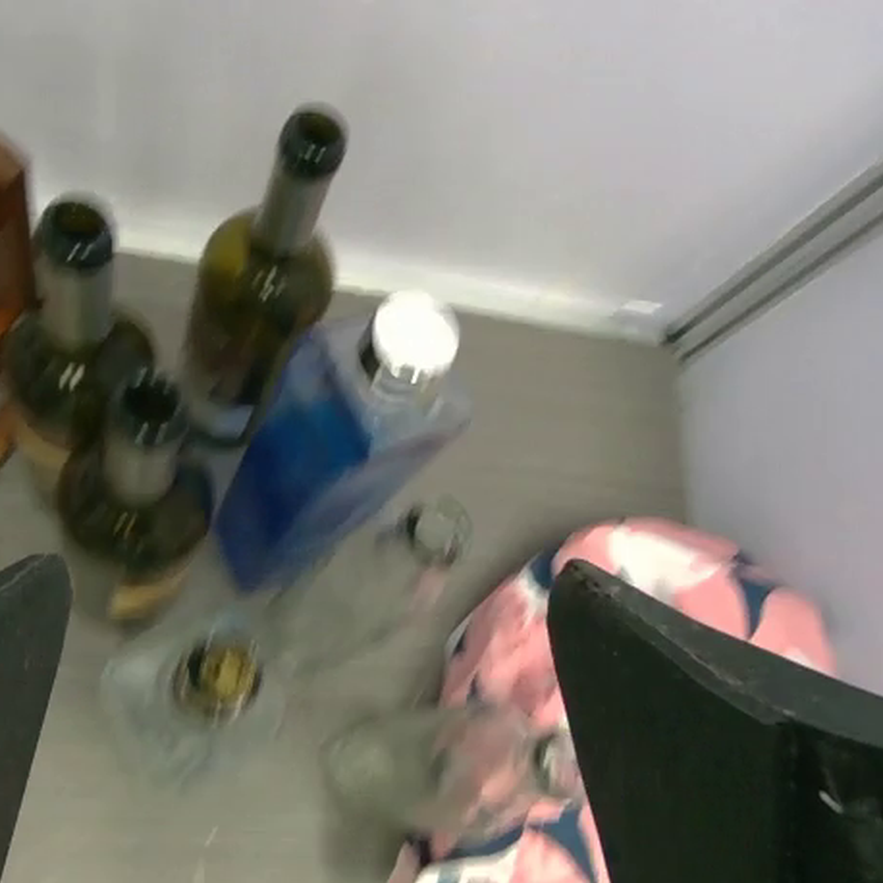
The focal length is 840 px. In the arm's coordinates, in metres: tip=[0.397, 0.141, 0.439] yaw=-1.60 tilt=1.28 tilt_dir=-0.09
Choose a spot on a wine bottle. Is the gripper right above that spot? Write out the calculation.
Wine bottle: at (263, 297)
Going straight down, the gripper lands at: (214, 690)
Error right in the image ~ 0.023 m
Error up in the image ~ 0.208 m
Image right, in the arm's axes = (cos(yaw), sin(yaw)) = (cos(-1.60), sin(-1.60)) = (-0.029, -1.000)
Image up, in the arm's axes = (-sin(yaw), cos(yaw)) = (1.000, -0.029)
Move = error right * image right + error up * image up = 0.023 * (-0.029, -1.000) + 0.208 * (1.000, -0.029) = (0.207, -0.029) m
Goal = tip + move = (0.397, 0.141) + (0.207, -0.029) = (0.604, 0.112) m
Length of the move = sqrt(0.207**2 + (-0.029)**2) = 0.209 m
Lined up (within 0.02 m)? 0.209 >= 0.02, so no
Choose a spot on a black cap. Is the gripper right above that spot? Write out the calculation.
Black cap: at (313, 130)
Going straight down, the gripper lands at: (214, 690)
Error right in the image ~ 0.028 m
Error up in the image ~ 0.229 m
Image right, in the arm's axes = (cos(yaw), sin(yaw)) = (cos(-1.60), sin(-1.60)) = (-0.029, -1.000)
Image up, in the arm's axes = (-sin(yaw), cos(yaw)) = (1.000, -0.029)
Move = error right * image right + error up * image up = 0.028 * (-0.029, -1.000) + 0.229 * (1.000, -0.029) = (0.228, -0.035) m
Goal = tip + move = (0.397, 0.141) + (0.228, -0.035) = (0.625, 0.106) m
Length of the move = sqrt(0.228**2 + (-0.035)**2) = 0.231 m
Lined up (within 0.02 m)? 0.231 >= 0.02, so no
